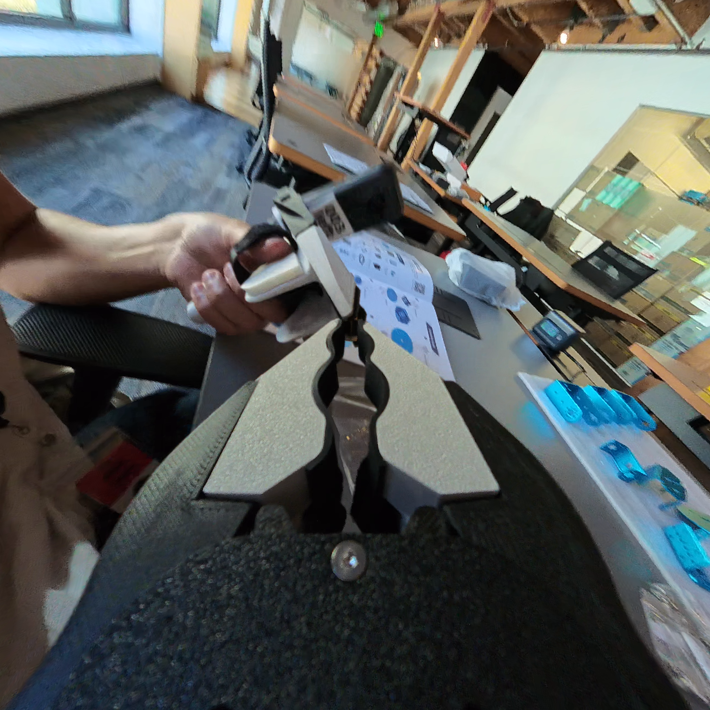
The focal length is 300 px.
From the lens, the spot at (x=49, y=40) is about 1.95 metres away.
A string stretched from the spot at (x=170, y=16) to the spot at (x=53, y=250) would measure 4.77 metres.
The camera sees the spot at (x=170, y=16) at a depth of 3.11 metres.
